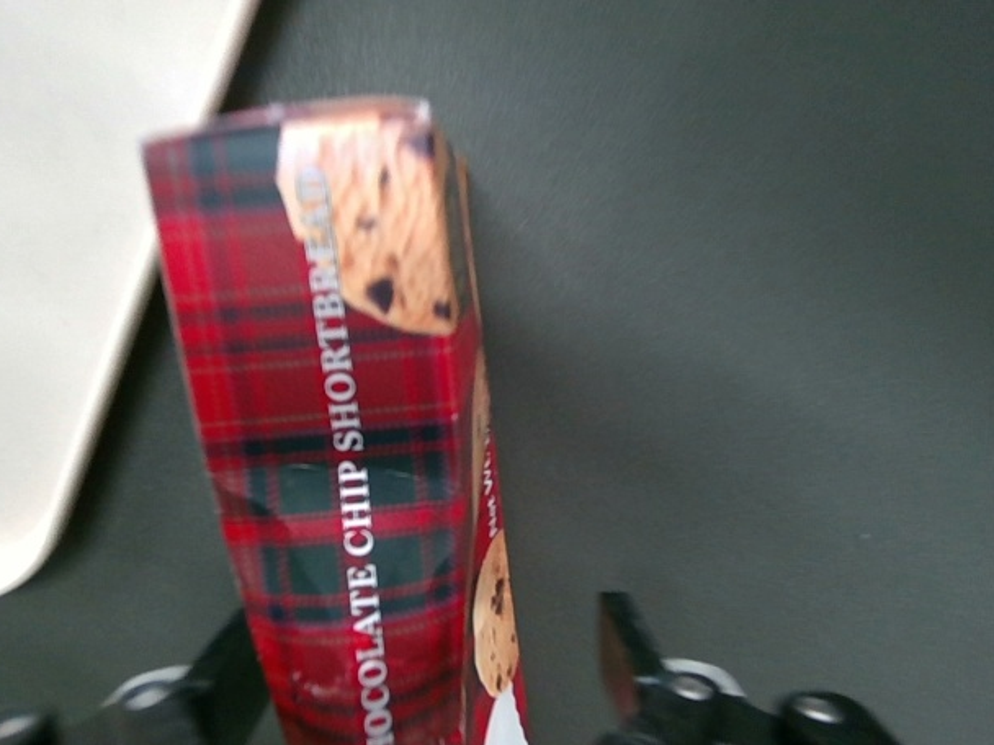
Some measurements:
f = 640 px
jaw alignment to the tray at (36, 244) ... left: 10.1 cm, up: 9.2 cm
end effector move to the tartan box at (353, 374) (L/R, U/D, F/B) ... left: 0.8 cm, up: 6.7 cm, back: 5.6 cm
forward fingertip travel left to the tray at (36, 244) ... 1.3 cm
